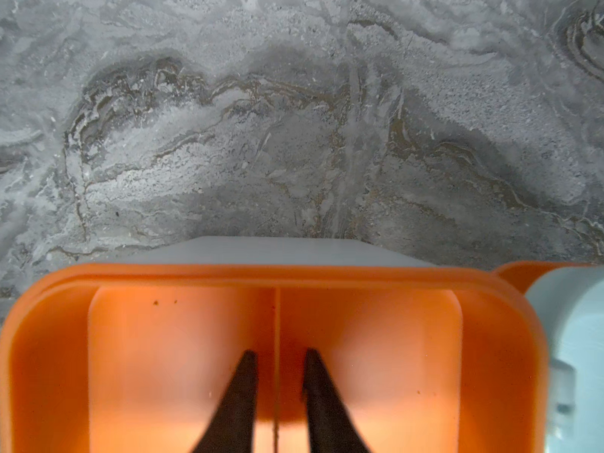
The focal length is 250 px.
From the orange tray at pixel (168, 353), how far is pixel (392, 39)?
Answer:
24.8 centimeters.
Compute the depth of pixel (473, 322) in camera coordinates.
Answer:
10.3 centimeters.
How far away from the viewer does the orange tray at pixel (168, 353) sit?
Answer:
9.9 centimeters.
